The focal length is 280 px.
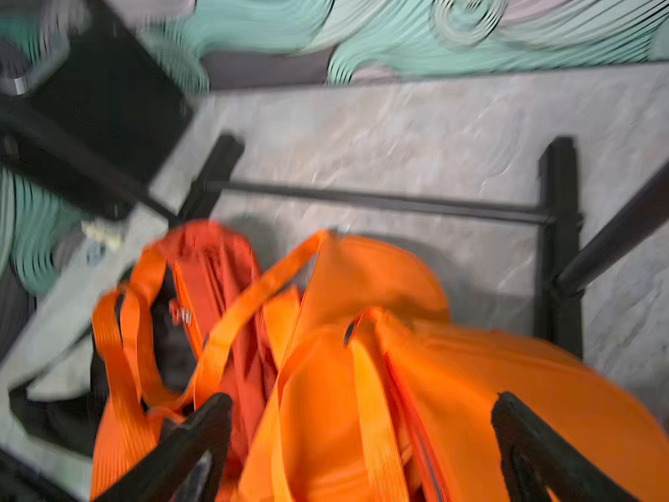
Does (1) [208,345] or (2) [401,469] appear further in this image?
(1) [208,345]

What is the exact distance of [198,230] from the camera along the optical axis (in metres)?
0.431

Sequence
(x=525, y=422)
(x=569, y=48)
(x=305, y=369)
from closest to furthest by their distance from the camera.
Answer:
(x=525, y=422) → (x=305, y=369) → (x=569, y=48)

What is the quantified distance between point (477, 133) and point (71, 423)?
2.248ft

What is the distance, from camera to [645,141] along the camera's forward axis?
34.7cm

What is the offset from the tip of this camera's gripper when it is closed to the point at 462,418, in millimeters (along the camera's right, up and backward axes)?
(88, -67, -110)

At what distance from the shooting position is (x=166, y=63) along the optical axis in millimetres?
728

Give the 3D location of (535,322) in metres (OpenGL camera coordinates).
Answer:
(0.222, -0.073, -0.293)

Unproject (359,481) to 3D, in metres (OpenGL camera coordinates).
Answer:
(0.022, -0.177, -0.233)

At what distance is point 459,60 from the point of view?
50.3cm

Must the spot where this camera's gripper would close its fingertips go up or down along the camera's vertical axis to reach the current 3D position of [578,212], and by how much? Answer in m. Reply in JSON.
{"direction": "up", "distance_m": 0.092}

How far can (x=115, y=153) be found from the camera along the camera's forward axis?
0.572m

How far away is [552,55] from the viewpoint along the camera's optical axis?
17.58 inches

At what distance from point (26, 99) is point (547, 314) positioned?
2.477ft

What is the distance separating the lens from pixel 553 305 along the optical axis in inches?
10.78

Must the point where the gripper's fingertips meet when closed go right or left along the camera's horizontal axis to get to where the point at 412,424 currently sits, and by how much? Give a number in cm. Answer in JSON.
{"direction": "right", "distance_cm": 5.4}

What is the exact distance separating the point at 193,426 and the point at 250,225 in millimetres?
447

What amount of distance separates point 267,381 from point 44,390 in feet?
1.414

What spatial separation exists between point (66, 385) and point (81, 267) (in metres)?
0.226

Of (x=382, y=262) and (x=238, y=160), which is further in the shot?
(x=238, y=160)

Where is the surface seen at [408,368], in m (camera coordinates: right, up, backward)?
(0.063, -0.092, -0.233)

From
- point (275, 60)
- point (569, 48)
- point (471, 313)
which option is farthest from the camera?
point (275, 60)

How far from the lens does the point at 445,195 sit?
1.345ft

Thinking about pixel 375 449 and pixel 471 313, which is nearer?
pixel 375 449

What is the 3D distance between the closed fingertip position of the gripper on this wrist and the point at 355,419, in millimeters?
187

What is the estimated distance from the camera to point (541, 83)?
43.6 centimetres

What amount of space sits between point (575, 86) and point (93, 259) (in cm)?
92.3
